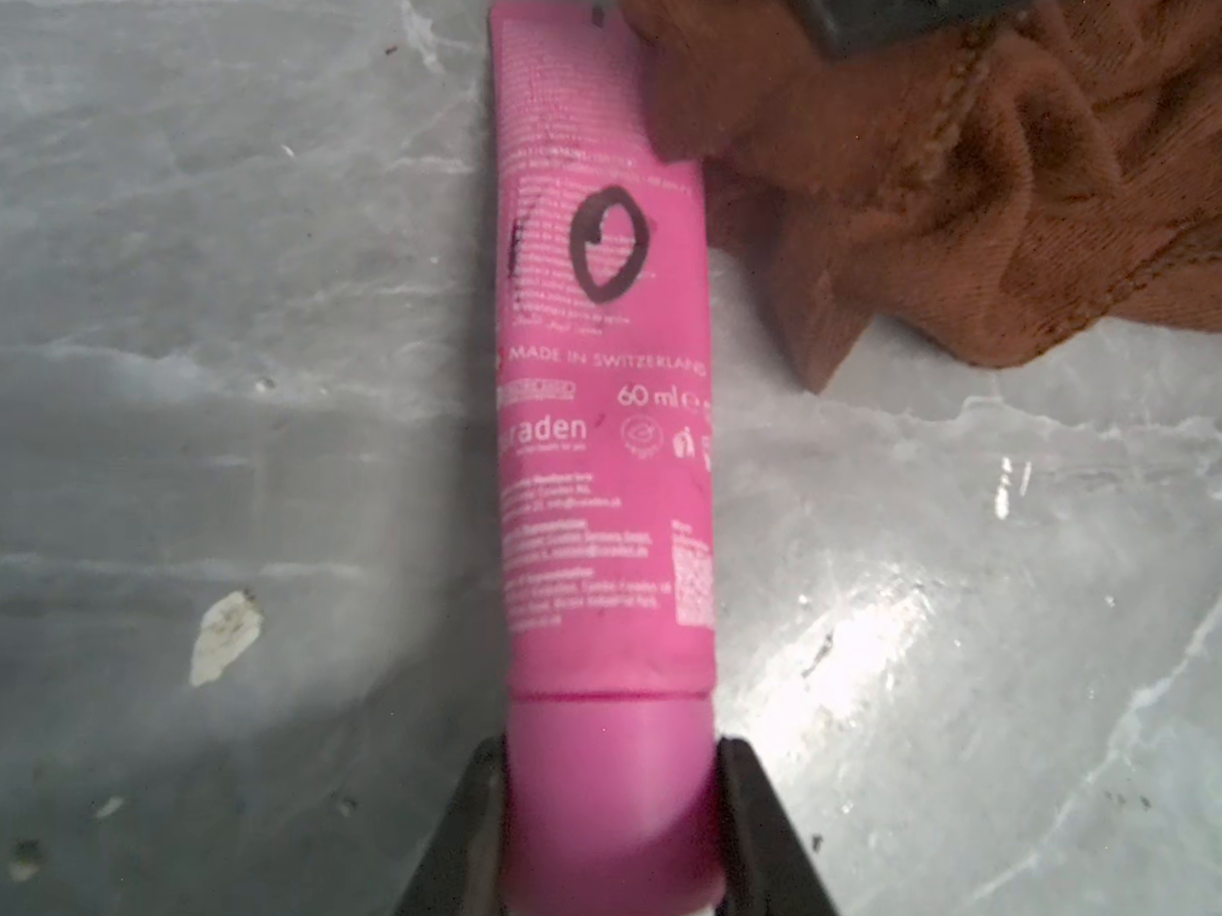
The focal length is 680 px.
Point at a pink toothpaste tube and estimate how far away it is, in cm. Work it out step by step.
Location: (602, 412)
Edge pixels: (499, 465), (711, 461)
Size in the image = sqrt((711 - 499)^2 + (465 - 461)^2) = 212 px
Physical size ≈ 3.2 cm
Depth = focal length * physical size / size in the image = 680 * 3.2 / 212 = 10.3 cm
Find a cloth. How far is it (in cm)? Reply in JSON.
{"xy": [1050, 181], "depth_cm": 14.5}
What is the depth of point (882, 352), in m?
0.143
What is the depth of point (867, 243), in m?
0.120
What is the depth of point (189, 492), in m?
0.110
